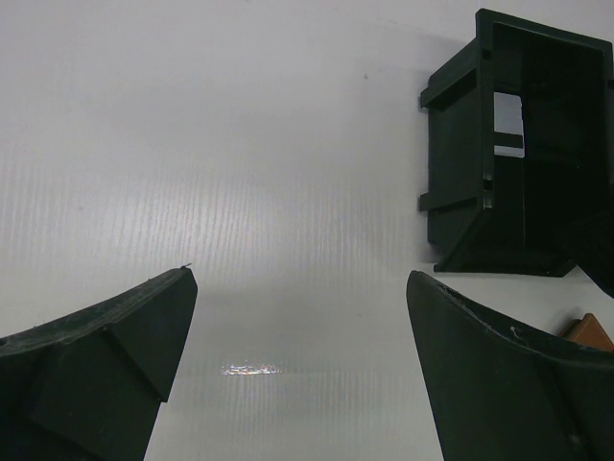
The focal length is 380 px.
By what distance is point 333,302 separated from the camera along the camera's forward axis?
28.7 cm

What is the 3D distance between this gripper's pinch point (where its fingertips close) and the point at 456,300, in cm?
6.3

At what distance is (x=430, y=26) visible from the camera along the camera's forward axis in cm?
33.1

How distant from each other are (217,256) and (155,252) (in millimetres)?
41

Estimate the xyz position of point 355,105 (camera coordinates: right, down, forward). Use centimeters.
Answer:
(3.7, -10.3, 30.6)

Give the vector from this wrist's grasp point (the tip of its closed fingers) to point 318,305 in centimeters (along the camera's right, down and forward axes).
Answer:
(1.1, 3.9, 13.5)

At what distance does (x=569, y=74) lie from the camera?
0.994 ft

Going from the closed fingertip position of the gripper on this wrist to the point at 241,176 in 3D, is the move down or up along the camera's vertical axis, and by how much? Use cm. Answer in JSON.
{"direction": "up", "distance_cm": 5.7}

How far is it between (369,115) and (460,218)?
11.3 cm

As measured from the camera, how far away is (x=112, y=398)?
0.090 m

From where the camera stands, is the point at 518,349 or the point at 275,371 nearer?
the point at 518,349

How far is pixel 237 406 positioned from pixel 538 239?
27.2 centimetres

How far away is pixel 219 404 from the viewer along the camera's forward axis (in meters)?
0.261

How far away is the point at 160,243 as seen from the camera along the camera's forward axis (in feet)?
0.851

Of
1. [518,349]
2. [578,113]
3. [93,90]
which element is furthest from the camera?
[578,113]

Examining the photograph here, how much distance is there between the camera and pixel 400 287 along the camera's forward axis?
0.302 m

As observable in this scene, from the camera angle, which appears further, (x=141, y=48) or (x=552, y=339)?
(x=141, y=48)

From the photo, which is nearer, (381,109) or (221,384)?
(221,384)

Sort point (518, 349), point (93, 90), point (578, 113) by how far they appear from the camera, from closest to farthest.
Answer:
point (518, 349) → point (93, 90) → point (578, 113)

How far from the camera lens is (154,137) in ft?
0.867

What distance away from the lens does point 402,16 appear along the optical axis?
325 millimetres

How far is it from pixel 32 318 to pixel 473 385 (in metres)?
0.262

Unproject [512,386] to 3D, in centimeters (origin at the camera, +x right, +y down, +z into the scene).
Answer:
(3.8, 2.9, 6.9)

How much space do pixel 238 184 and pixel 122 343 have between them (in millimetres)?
193

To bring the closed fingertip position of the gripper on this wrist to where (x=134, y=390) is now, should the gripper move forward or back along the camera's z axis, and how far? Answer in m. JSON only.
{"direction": "back", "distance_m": 0.049}

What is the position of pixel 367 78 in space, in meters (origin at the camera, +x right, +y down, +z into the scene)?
(0.048, -0.127, 0.311)

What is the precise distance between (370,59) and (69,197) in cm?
25.1
